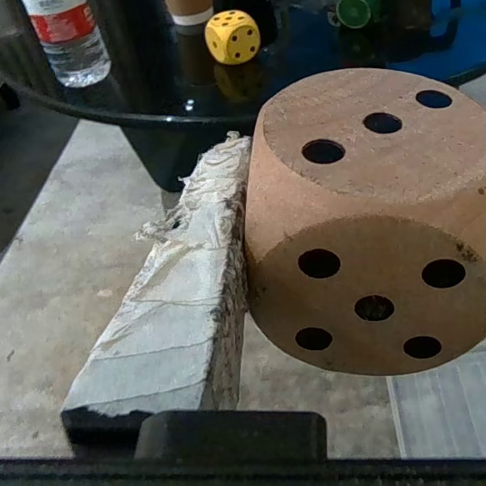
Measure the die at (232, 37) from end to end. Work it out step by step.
Physical size ≈ 6.5 cm
Endpoints: (226, 11), (239, 63)
Size in pixels = √((239 - 226)² + (63 - 11)²) = 54 px
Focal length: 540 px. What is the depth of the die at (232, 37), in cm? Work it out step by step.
Distance = focal length · physical size / size in pixels = 540 · 6.5 / 54 = 65.0 cm
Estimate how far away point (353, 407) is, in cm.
77.2
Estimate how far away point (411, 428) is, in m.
0.739
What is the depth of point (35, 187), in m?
1.213
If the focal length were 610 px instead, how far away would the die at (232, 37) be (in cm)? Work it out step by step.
Distance = focal length · physical size / size in pixels = 610 · 6.5 / 54 = 73.4 cm
